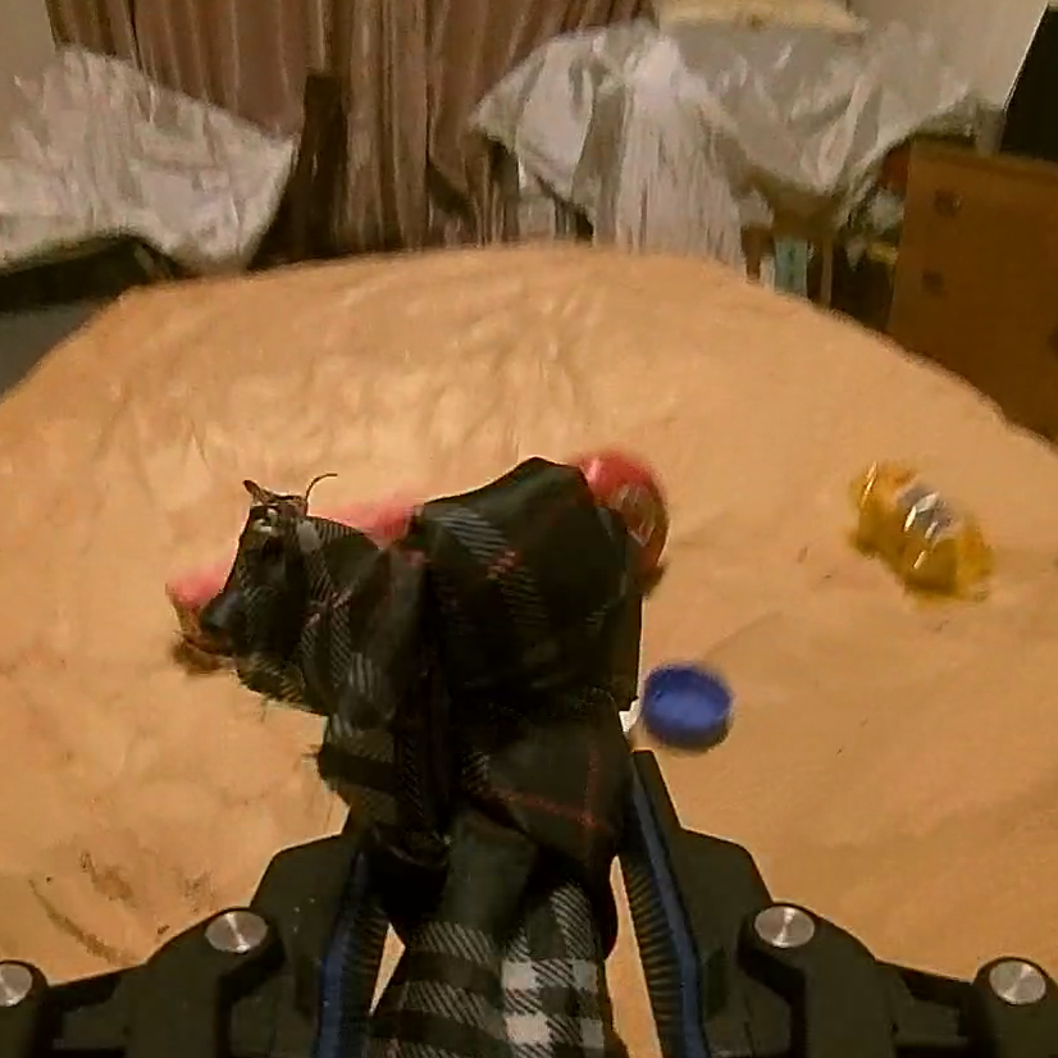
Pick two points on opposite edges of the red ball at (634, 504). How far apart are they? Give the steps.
Actual size: about 6.1 cm
Edge pixels: (605, 450), (662, 554)
Size in the image = sqrt((662 - 605)^2 + (554 - 450)^2) = 119 px
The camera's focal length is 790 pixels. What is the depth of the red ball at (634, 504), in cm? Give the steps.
Depth = focal length * actual size / size in the image = 790 * 6.1 / 119 = 40.5 cm
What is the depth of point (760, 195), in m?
1.775
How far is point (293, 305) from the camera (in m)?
1.047
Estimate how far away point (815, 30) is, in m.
1.742
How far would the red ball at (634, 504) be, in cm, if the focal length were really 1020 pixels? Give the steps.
Depth = focal length * actual size / size in the image = 1020 * 6.1 / 119 = 52.3 cm
